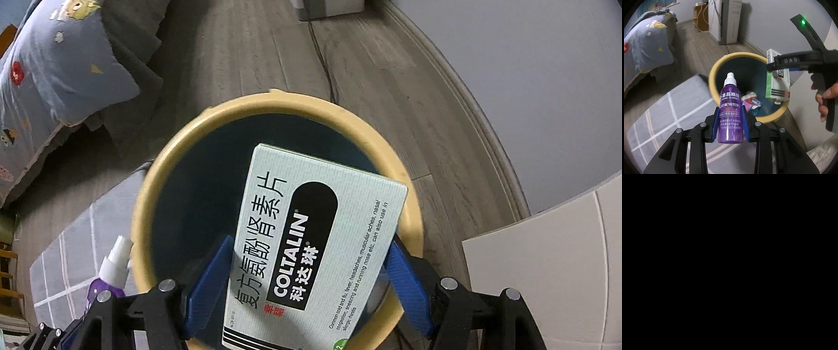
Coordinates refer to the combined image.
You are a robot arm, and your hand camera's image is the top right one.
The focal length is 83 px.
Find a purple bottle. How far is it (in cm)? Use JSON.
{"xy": [730, 115], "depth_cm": 9.8}
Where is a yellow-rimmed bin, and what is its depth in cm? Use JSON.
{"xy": [716, 75], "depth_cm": 23.8}
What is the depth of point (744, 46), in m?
0.848
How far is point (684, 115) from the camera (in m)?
0.191
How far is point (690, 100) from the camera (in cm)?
21.4
